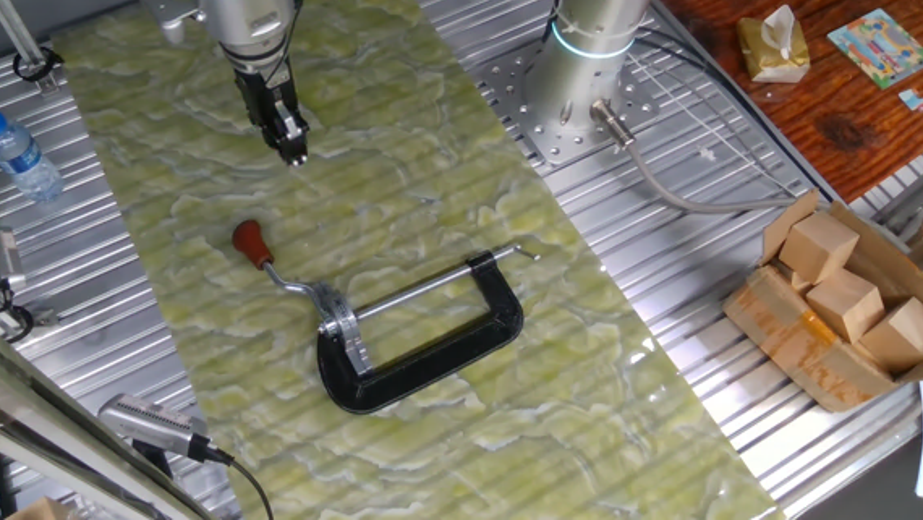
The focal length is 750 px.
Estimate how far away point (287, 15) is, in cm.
74.2
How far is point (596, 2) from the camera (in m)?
0.994
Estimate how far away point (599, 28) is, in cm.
102.8
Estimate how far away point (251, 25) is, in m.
0.718
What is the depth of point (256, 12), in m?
0.706
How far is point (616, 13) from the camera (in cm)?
100.2
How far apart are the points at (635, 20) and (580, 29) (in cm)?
7.5
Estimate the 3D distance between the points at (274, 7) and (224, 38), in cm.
6.0
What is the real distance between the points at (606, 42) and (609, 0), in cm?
8.0
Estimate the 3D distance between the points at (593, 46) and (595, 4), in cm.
7.6
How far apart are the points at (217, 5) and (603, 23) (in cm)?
55.2
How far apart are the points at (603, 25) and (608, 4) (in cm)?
3.8
